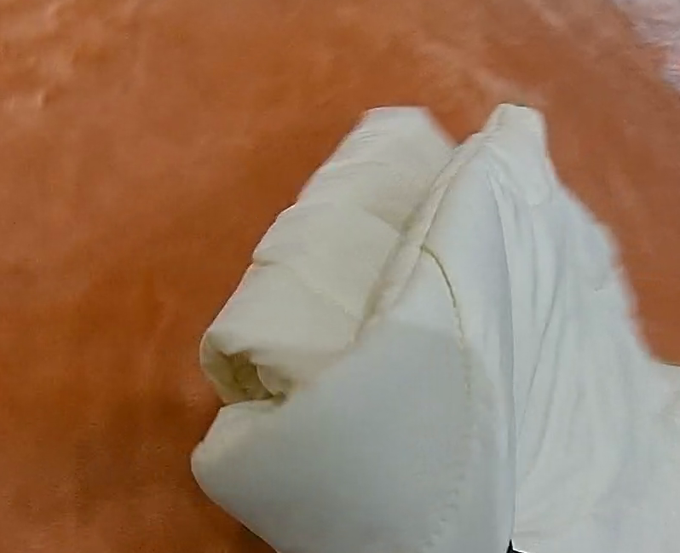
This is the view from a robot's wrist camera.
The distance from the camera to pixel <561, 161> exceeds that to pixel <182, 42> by 0.180 m.
